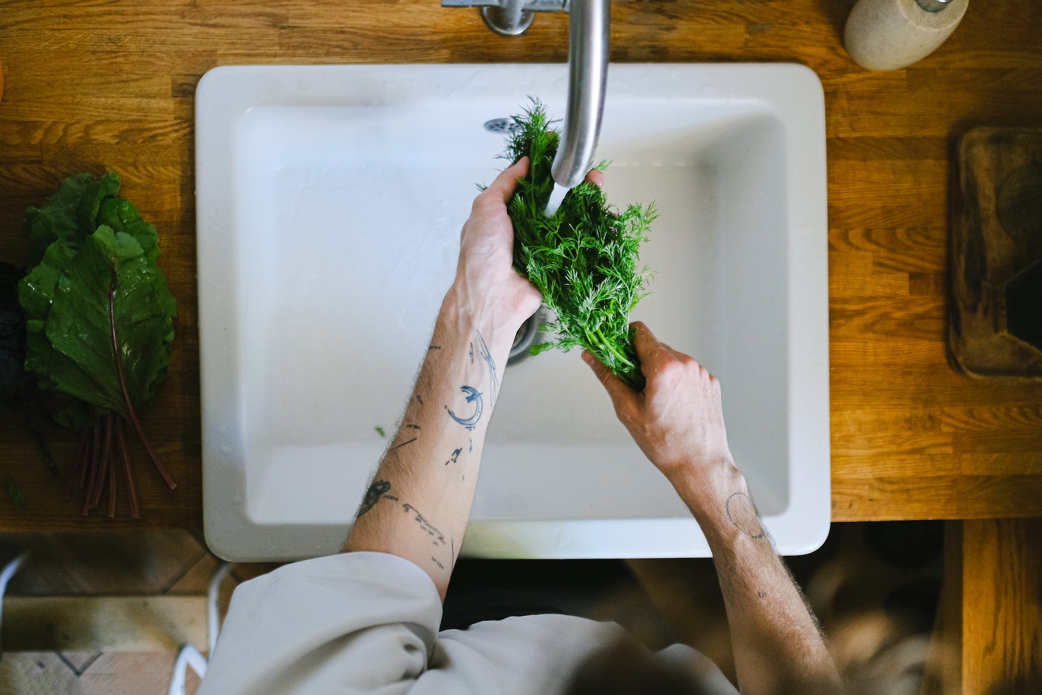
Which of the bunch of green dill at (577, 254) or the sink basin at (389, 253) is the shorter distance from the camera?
The bunch of green dill
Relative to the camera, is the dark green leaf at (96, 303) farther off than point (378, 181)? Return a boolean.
False
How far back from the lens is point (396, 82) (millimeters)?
743 millimeters
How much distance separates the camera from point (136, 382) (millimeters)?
732 millimeters
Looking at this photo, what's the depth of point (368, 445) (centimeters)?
84.3 centimeters
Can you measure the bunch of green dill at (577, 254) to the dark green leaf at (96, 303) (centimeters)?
42.1 centimeters
